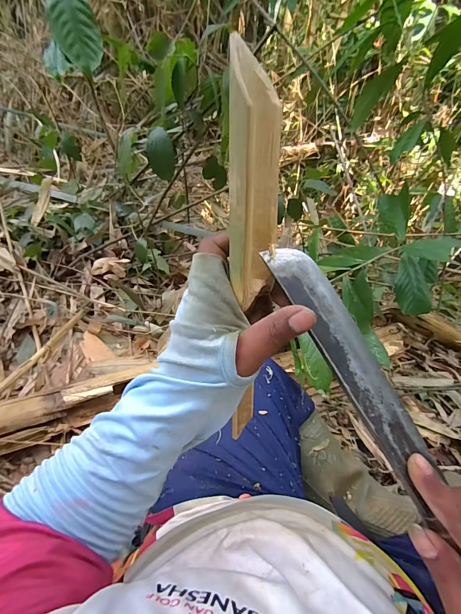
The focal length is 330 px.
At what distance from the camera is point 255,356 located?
0.215 m

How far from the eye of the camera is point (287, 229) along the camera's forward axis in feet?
3.713

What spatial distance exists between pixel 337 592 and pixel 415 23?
232.2 cm

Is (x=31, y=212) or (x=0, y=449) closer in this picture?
(x=0, y=449)

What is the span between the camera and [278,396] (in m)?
0.578

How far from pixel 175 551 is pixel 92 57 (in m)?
0.889

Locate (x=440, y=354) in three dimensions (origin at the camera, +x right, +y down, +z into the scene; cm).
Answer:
(63.6, 14.4, 98.9)

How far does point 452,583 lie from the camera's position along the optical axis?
0.207 metres

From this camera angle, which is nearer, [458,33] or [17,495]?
[17,495]

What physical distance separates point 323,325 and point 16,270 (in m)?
0.853

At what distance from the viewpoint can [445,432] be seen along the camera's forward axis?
74.6cm

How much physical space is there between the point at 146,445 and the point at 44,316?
0.646 m

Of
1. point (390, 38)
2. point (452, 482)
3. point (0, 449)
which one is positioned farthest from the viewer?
point (390, 38)

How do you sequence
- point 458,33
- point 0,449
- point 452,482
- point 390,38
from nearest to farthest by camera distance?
1. point 0,449
2. point 452,482
3. point 458,33
4. point 390,38

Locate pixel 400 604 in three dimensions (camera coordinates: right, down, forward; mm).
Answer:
(139, 243, 267)

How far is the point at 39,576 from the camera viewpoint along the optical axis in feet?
0.702

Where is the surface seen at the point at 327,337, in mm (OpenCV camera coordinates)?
(68, 21, 231)

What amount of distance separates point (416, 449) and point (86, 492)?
24.8cm

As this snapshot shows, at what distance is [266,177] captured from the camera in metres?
0.216

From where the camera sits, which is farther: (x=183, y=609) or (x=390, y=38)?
(x=390, y=38)

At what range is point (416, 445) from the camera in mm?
234

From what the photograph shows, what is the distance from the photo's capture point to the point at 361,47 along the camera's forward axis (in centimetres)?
90.7

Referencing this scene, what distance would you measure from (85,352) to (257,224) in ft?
2.040
